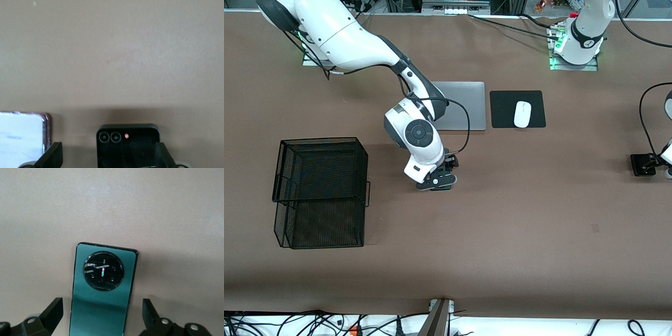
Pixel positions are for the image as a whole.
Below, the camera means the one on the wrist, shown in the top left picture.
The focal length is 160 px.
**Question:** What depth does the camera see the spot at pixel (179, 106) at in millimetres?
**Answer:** Approximately 176 millimeters

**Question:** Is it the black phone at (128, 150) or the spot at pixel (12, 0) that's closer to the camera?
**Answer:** The black phone at (128, 150)

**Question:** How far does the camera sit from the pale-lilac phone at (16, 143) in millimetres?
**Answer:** Approximately 193 millimeters

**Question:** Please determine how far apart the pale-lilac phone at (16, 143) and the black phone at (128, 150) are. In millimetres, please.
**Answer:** Approximately 136 millimeters

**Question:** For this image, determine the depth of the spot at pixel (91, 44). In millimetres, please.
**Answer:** Approximately 193 millimeters

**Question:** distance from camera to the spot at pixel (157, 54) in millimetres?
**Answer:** Approximately 180 millimeters

